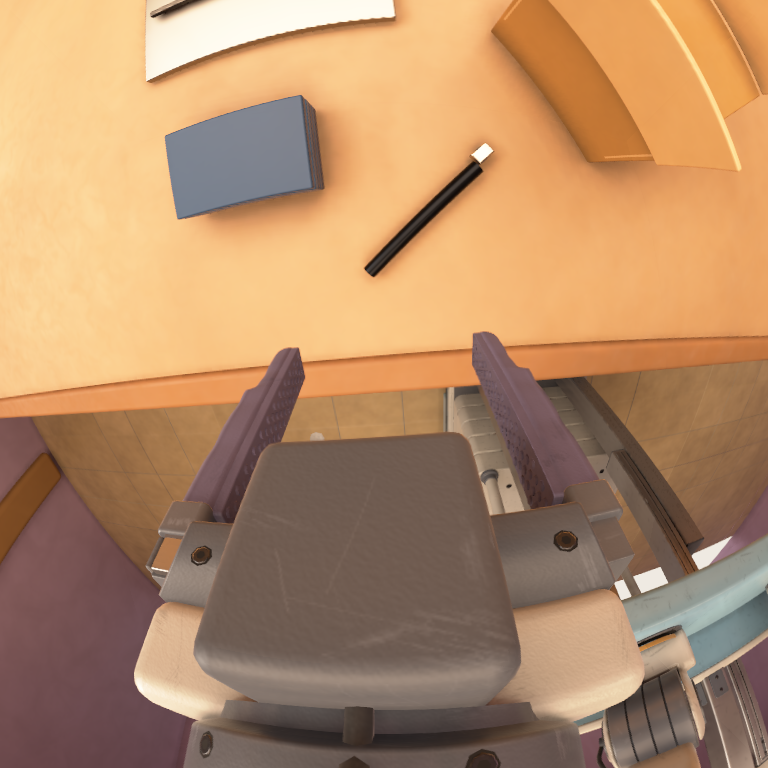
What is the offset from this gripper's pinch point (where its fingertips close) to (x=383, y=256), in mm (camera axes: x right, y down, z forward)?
(-2, -116, 181)

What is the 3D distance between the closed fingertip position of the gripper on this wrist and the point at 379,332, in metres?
0.244

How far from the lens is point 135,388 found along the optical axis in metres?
0.438

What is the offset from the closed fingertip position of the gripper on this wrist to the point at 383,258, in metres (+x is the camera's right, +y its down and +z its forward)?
(-0.002, -0.114, 0.182)

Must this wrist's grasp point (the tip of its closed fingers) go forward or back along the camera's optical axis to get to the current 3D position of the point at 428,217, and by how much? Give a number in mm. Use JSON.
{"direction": "forward", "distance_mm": 160}

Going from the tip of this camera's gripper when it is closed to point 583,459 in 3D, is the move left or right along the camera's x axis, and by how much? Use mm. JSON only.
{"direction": "right", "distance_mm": 51}

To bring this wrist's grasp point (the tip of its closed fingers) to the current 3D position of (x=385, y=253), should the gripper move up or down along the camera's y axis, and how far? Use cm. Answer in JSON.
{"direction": "up", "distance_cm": 11.9}

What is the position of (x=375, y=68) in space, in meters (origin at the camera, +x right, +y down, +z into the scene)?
(-0.008, -0.314, 0.260)

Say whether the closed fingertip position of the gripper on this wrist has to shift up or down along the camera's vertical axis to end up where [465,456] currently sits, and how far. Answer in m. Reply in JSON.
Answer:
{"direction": "down", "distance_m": 0.023}

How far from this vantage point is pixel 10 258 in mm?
329

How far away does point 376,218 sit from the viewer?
0.343m

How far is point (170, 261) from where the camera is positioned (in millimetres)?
360

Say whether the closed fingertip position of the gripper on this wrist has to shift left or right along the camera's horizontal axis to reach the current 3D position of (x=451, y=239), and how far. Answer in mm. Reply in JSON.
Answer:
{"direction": "right", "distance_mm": 70}

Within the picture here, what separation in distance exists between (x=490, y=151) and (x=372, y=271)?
175 millimetres

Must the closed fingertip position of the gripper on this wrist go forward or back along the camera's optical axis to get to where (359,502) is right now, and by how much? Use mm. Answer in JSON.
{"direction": "back", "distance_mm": 128}

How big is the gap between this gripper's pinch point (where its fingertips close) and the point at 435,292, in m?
0.239

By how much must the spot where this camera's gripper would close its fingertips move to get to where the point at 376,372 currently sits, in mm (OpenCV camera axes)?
(-10, 0, 255)

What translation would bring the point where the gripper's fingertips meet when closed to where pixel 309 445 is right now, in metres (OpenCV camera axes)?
(-0.012, 0.022, -0.118)
